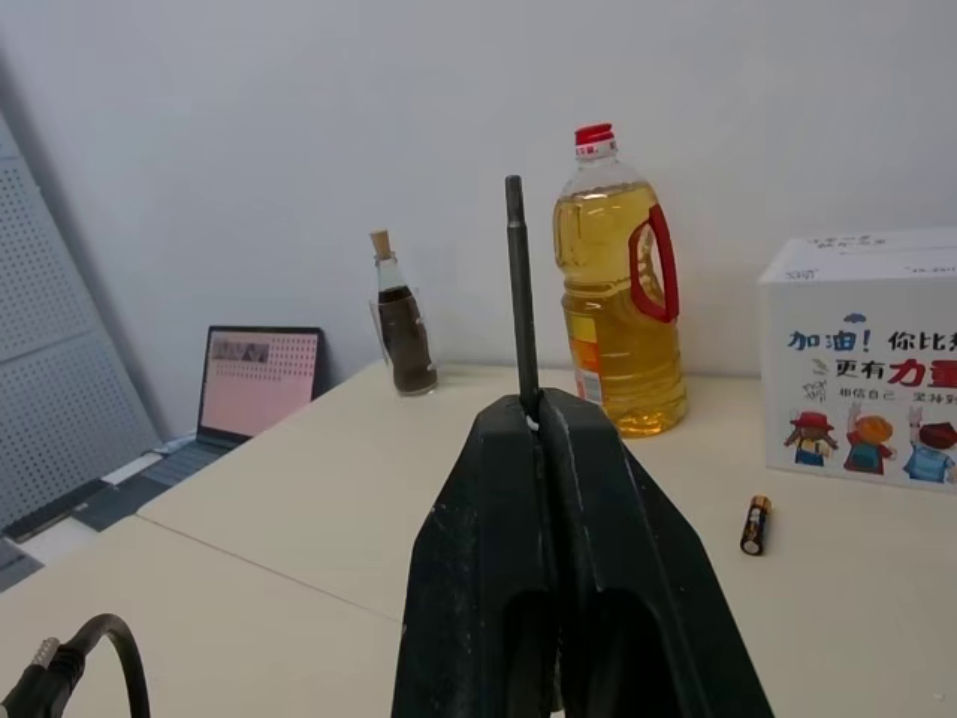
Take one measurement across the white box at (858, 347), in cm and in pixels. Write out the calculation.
Physical size ≈ 18.5 cm
Endpoints: (858, 235), (858, 477)
Size in the image = 477 − 235 = 242 px
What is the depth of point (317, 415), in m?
0.765
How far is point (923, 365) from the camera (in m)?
0.370
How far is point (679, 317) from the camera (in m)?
0.609
